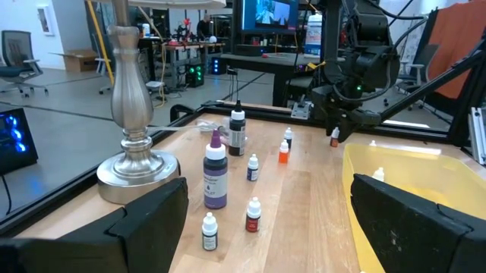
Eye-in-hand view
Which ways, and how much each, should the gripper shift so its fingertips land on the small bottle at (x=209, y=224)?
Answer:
5.1 centimetres left, 13.4 centimetres down and 13.5 centimetres forward, relative to the hand.
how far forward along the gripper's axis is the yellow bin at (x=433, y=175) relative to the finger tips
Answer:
Looks like 27.7 centimetres.
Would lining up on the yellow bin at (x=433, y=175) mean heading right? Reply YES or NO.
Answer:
YES
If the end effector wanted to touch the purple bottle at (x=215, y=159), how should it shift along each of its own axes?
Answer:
The TCP reaches the purple bottle at (x=215, y=159) after a tool-frame translation of 5.1 centimetres left, 8.4 centimetres down and 20.5 centimetres forward.
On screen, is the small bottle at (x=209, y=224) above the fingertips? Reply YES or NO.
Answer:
NO.
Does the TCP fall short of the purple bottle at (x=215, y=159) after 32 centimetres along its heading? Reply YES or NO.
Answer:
NO
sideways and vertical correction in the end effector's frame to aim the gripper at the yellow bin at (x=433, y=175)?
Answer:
The in-plane displacement from the gripper axis to the yellow bin at (x=433, y=175) amounts to 31.2 centimetres right and 14.7 centimetres down.
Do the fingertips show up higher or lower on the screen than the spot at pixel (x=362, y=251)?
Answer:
The fingertips are higher in the photo.
